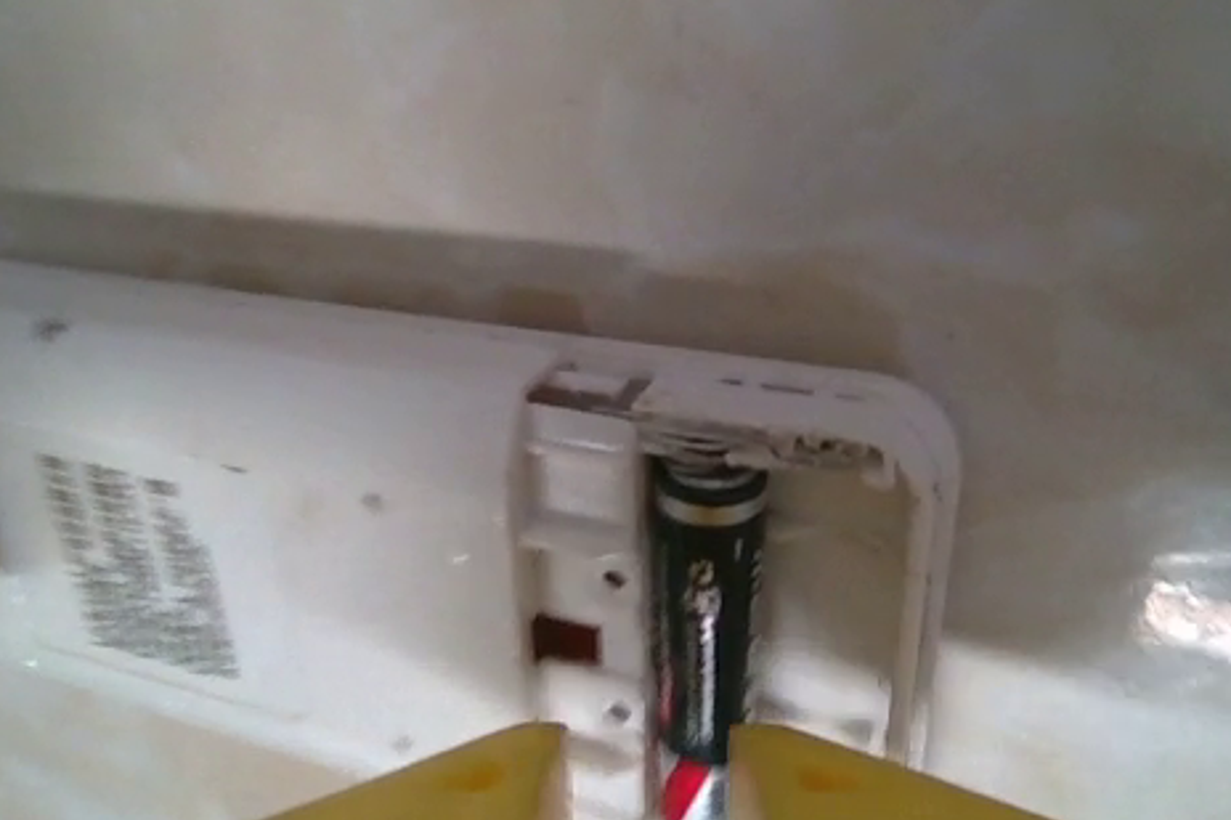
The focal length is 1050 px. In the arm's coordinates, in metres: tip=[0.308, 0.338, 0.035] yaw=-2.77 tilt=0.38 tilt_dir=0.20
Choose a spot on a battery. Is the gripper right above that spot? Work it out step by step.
Battery: pixel (707, 502)
Spot straight below the gripper: (679, 723)
Gap right in the image ≈ 0.003 m
Gap up in the image ≈ 0.024 m
Image right, in the arm's axes = (cos(yaw), sin(yaw)) = (cos(-2.77), sin(-2.77)) = (-0.932, -0.363)
Image up, in the arm's axes = (-sin(yaw), cos(yaw)) = (0.363, -0.932)
Move = gap right * image right + gap up * image up = 0.003 * (-0.932, -0.363) + 0.024 * (0.363, -0.932) = (0.006, -0.023) m
Target = tip + move = (0.308, 0.338) + (0.006, -0.023) = (0.314, 0.315) m
Length of the move = sqrt(0.006^2 + (-0.023)^2) = 0.024 m
Lined up (within 0.02 m)? 0.024 >= 0.02, so no
